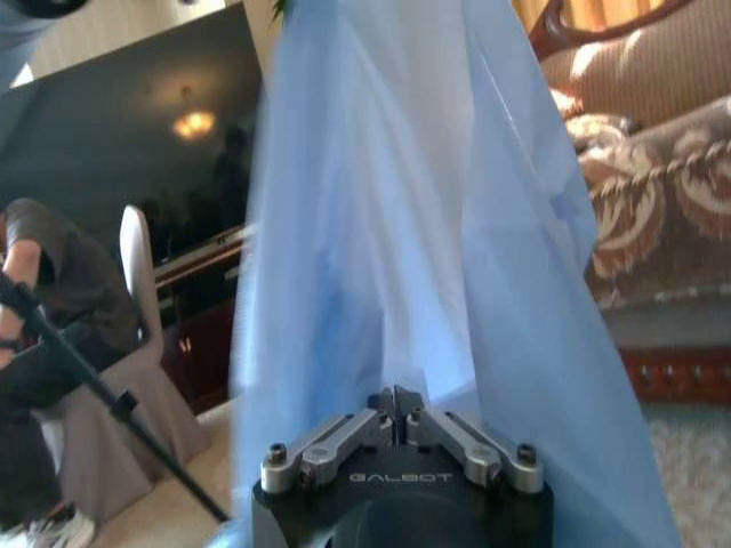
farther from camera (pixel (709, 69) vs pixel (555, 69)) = pixel (555, 69)
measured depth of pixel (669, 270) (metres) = 0.62
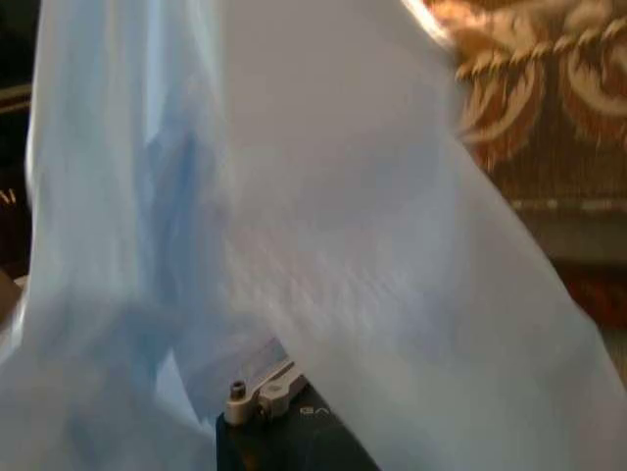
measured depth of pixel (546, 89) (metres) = 0.42
